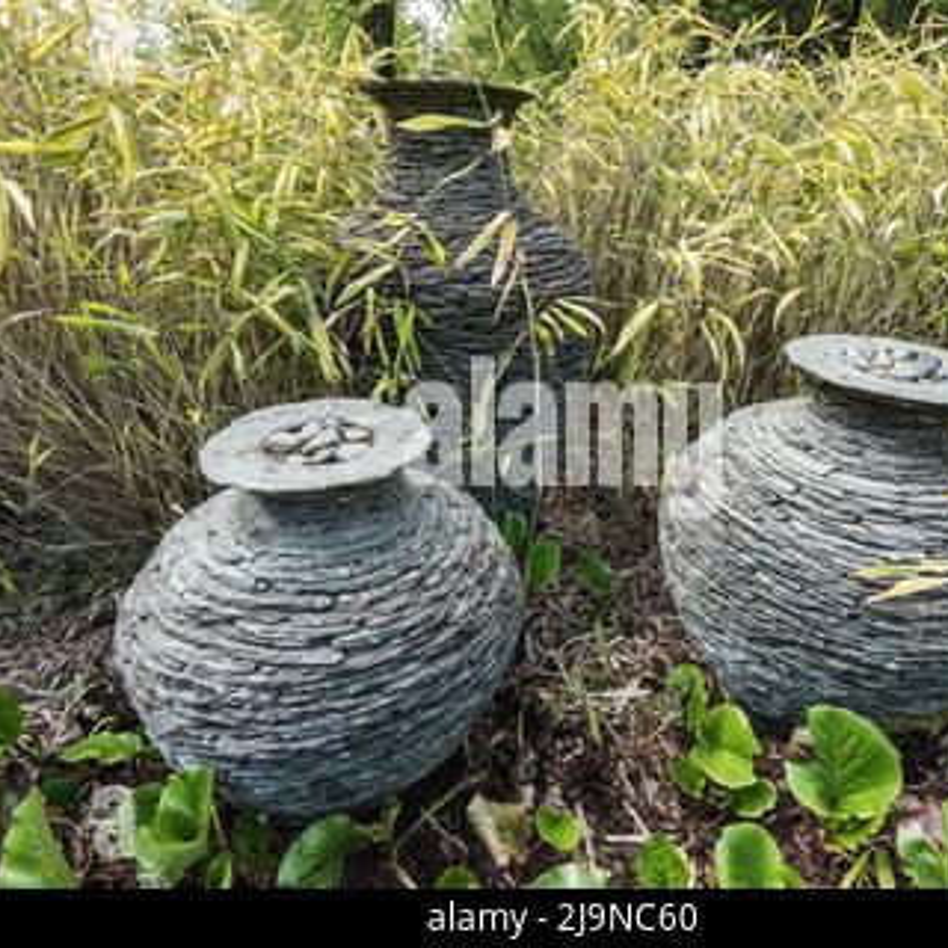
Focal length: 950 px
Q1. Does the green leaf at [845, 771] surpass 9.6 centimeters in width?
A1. Yep.

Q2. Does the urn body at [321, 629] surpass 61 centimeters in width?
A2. Nope.

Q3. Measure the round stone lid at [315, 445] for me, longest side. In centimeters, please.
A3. 28 centimeters.

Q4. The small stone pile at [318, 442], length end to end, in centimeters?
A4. 14 centimeters.

